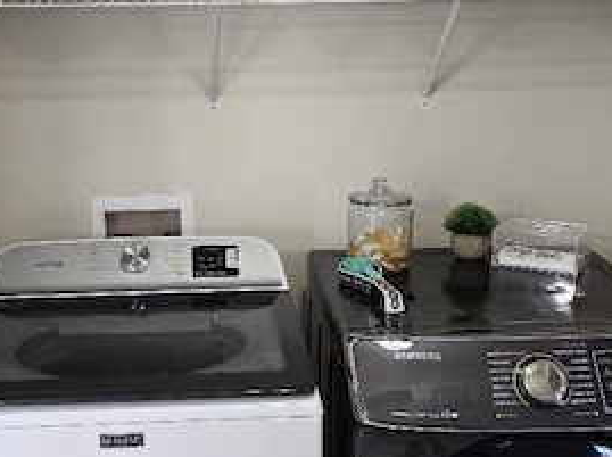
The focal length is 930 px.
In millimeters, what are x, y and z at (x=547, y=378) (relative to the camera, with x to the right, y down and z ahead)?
(397, 248, 1587)

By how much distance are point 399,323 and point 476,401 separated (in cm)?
19

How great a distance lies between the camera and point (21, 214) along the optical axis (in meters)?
2.15

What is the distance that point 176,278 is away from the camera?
1970 millimetres

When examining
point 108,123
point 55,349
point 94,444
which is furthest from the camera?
point 108,123

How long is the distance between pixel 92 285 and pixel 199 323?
28cm

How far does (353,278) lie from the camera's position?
186 centimetres

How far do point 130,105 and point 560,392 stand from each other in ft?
3.72

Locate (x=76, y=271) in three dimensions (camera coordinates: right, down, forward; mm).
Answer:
(-488, 91, 1946)

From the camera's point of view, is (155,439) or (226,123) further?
(226,123)

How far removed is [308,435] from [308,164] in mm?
881

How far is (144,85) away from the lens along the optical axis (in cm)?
212

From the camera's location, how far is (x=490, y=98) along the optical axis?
2.24 metres

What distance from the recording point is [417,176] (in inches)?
89.0

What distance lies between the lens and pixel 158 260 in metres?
1.99

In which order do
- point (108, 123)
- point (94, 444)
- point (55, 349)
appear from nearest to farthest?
point (94, 444) → point (55, 349) → point (108, 123)

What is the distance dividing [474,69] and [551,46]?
0.62 ft

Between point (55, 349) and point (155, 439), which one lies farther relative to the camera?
point (55, 349)

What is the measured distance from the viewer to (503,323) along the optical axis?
1.68 m

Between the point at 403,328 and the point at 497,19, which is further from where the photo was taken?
the point at 497,19

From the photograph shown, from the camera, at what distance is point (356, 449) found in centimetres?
155

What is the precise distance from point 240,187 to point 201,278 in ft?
1.03

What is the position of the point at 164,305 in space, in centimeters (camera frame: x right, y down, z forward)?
(-29, 16, 190)
